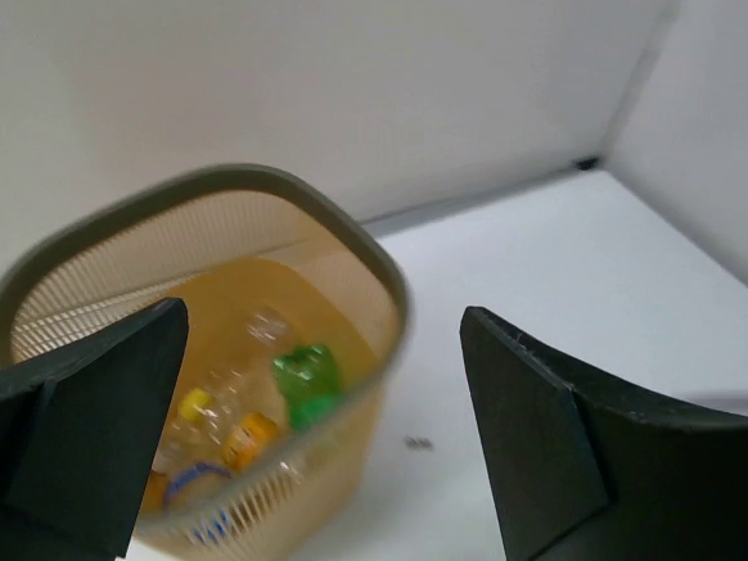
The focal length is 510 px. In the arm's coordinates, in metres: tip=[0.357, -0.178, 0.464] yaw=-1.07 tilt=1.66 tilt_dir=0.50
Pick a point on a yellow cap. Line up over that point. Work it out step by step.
Yellow cap: at (195, 405)
Where the gripper would land: below the image
Gap right in the image ≈ -0.142 m
Gap up in the image ≈ 0.167 m
Image right, in the arm's axes = (cos(yaw), sin(yaw)) = (cos(-1.07), sin(-1.07)) = (0.480, -0.877)
Image up, in the arm's axes = (-sin(yaw), cos(yaw)) = (0.877, 0.480)
Move = gap right * image right + gap up * image up = -0.142 * (0.480, -0.877) + 0.167 * (0.877, 0.480) = (0.078, 0.205) m
New position = tip + move = (0.357, -0.178) + (0.078, 0.205) = (0.435, 0.027) m
Distance to move = sqrt(0.078^2 + 0.205^2) = 0.219 m
Lined up to begin with (within 0.02 m)? 0.219 >= 0.02, so no
